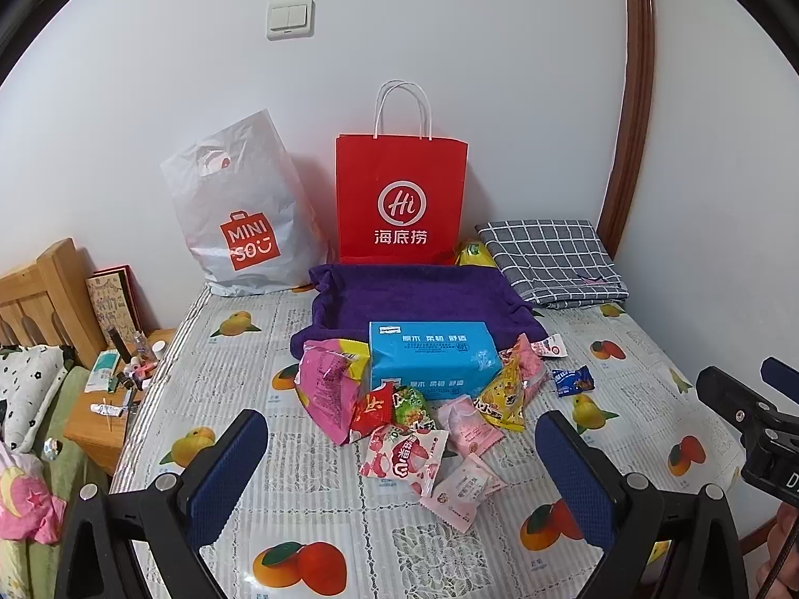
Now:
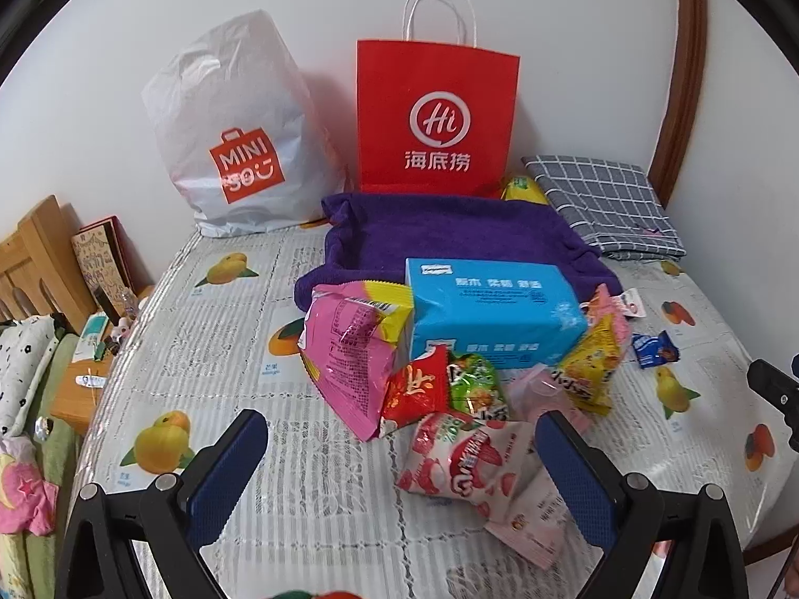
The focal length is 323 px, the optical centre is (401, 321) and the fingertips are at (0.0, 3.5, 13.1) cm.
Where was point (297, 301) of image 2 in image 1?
[292, 351]
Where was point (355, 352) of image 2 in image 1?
[332, 386]
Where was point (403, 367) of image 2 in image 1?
[364, 396]
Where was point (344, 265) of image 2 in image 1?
[326, 326]
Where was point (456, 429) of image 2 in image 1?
[397, 434]
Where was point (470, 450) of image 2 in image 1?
[405, 447]
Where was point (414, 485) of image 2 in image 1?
[370, 472]
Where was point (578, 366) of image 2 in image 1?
[489, 394]
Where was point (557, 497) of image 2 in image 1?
[470, 481]
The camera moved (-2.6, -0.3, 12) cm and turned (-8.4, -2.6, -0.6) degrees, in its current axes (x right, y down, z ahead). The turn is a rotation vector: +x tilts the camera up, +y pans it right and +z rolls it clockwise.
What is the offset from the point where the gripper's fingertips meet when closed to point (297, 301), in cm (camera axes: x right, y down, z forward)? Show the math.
In image 1: (292, 351)
Lens distortion: too large to triangulate
Depth by eye ≈ 30.6 cm
Right of the camera ≈ -10.3 cm
Down from the camera ≈ -2.0 cm
From the fingertips = (right, down, depth) - fingertips = (-10.3, -2.0, 30.6) - (0.0, 3.5, 13.1) = (-10.3, -5.5, 17.5) cm
Would closing now pinch that exact spot? no
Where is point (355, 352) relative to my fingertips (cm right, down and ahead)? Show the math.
In image 1: (332, 386)
Lens distortion: too large to triangulate
Depth by eye ≈ 22.1 cm
Right of the camera = (x - centre x) × depth / focal length = (355 - 401) × 22.1 / 323 = -3.1 cm
Down from the camera = (y - centre y) × depth / focal length = (352 - 321) × 22.1 / 323 = 2.1 cm
From the fingertips = (right, down, depth) - fingertips = (-3.1, 2.1, 22.1) - (0.0, 3.5, 13.1) = (-3.1, -1.4, 9.0) cm
Would closing now pinch that exact spot? no
